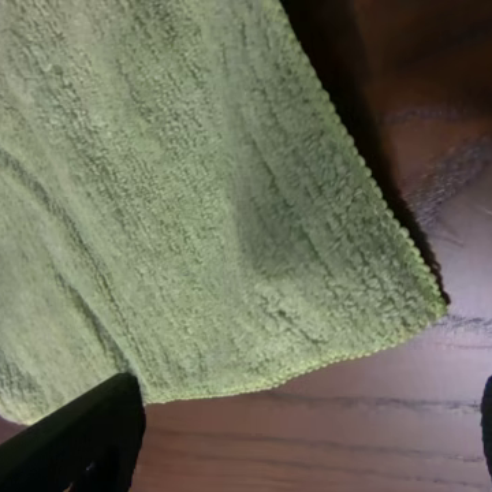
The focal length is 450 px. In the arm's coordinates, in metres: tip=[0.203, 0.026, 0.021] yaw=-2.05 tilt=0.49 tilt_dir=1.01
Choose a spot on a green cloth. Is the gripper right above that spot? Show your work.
Green cloth: pixel (141, 227)
Where the gripper would land: (352, 345)
Offset right in the image ≈ -0.088 m
Offset up in the image ≈ 0.013 m
Image right, in the arm's axes = (cos(yaw), sin(yaw)) = (cos(-2.05), sin(-2.05)) = (-0.461, -0.887)
Image up, in the arm's axes = (-sin(yaw), cos(yaw)) = (0.887, -0.461)
Move = offset right × image right + offset up × image up = -0.088 × (-0.461, -0.887) + 0.013 × (0.887, -0.461) = (0.052, 0.072) m
Goal = tip + move = (0.203, 0.026) + (0.052, 0.072) = (0.255, 0.098) m
Length of the move = √(0.052² + 0.072²) = 0.089 m
Lined up (within 0.02 m)? 0.089 ≥ 0.02, so no
